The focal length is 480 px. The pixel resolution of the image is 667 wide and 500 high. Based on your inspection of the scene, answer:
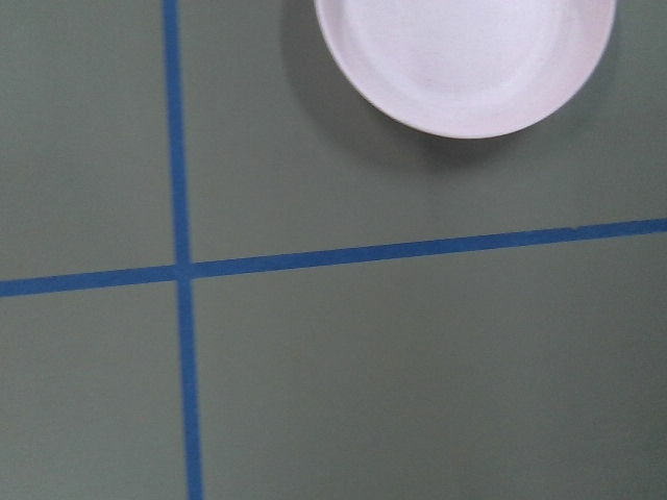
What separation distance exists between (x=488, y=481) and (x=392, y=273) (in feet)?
0.522

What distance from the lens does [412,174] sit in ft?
1.078

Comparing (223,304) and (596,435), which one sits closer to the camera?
(223,304)

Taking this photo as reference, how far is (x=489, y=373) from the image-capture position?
0.334 metres

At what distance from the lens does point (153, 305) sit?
313 millimetres

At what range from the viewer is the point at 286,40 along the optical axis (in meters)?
0.321

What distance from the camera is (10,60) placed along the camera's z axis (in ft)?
1.002

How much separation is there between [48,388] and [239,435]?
12.4 cm

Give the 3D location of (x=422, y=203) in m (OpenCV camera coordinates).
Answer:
(0.061, -0.033, 0.329)

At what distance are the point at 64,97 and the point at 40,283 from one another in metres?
0.120

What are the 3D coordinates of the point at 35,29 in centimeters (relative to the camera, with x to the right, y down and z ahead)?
(-19.0, -14.2, 30.7)

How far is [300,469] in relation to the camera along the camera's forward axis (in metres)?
0.321

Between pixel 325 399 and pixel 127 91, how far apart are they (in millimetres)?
239

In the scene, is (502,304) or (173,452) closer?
(173,452)

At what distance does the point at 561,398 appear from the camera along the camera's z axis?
0.338m

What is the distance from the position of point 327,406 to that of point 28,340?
196 millimetres

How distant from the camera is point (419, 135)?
0.329 meters

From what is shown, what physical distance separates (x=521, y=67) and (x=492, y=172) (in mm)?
73

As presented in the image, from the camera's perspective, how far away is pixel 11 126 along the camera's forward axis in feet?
1.001

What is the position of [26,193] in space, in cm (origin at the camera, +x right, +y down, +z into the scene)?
(-19.4, -3.7, 30.6)
